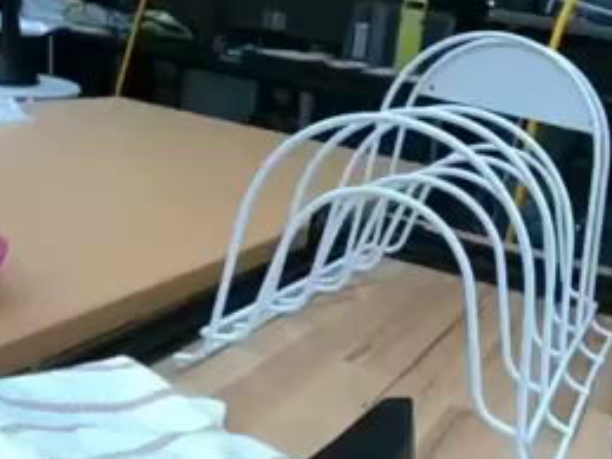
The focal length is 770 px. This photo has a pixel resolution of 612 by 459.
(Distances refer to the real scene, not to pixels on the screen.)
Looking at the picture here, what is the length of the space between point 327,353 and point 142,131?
0.832 meters

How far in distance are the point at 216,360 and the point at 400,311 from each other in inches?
7.92

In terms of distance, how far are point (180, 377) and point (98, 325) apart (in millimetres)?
95

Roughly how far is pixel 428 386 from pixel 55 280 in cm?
31.5

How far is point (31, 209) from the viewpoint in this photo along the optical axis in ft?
2.750

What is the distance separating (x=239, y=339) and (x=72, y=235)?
0.248 metres

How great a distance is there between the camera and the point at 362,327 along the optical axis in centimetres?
65.5

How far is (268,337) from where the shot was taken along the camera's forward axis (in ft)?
2.041

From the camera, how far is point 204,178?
1.052m

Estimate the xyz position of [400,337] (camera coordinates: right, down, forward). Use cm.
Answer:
(8.1, 9.2, 64.5)

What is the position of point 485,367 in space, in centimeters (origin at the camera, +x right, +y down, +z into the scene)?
(14.4, 11.1, 59.6)

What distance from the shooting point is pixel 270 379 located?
0.547m

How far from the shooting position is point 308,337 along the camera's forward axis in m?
0.628

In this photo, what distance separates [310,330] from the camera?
2.098 ft

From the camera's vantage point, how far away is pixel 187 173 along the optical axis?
3.516 ft

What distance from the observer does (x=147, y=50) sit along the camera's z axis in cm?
265.9

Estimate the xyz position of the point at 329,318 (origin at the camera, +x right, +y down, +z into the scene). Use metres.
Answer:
(0.022, 0.077, 0.666)
